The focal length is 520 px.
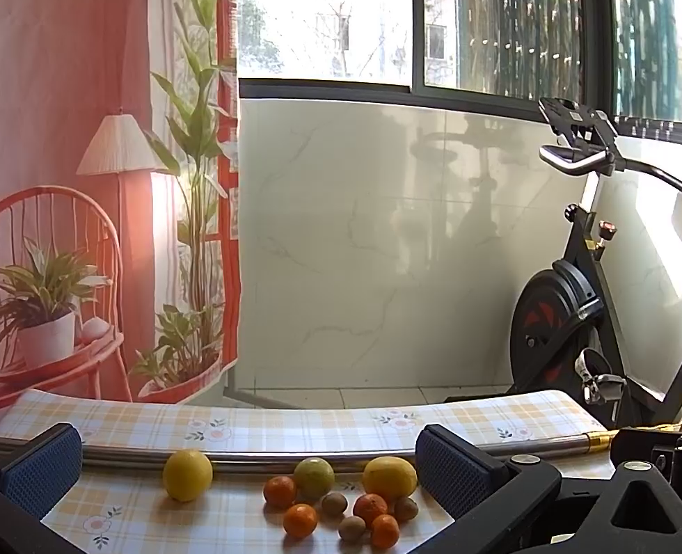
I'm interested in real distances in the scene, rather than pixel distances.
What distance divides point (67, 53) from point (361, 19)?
1100 millimetres

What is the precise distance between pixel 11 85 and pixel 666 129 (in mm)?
1790

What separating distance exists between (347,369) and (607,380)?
0.984 meters

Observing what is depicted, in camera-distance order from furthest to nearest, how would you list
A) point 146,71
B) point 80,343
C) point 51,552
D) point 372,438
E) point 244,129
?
point 244,129, point 146,71, point 80,343, point 372,438, point 51,552

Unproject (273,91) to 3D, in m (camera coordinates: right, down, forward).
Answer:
(-0.198, -0.587, 1.562)

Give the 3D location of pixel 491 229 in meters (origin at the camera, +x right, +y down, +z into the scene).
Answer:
(0.535, -0.169, 1.780)

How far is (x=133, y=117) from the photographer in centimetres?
99.2

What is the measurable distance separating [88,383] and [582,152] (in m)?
1.318

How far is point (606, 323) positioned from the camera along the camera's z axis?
1263mm

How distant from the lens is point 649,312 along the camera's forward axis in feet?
4.566

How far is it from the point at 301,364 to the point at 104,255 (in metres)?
0.932

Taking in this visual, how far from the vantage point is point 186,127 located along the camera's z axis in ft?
3.856

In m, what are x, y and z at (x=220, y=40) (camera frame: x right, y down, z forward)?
(-0.293, -0.630, 1.247)

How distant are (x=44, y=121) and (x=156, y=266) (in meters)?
0.457

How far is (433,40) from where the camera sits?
170.2 cm

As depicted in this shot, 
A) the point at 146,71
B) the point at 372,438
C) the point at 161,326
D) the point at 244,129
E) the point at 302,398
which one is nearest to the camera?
the point at 372,438

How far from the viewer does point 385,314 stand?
178.7 cm

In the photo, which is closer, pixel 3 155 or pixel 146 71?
pixel 3 155

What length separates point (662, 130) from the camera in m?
1.444

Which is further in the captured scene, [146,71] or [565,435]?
[146,71]

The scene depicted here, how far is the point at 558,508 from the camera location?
8.6 cm

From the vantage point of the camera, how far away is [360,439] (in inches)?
27.36

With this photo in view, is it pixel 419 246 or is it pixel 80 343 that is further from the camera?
pixel 419 246
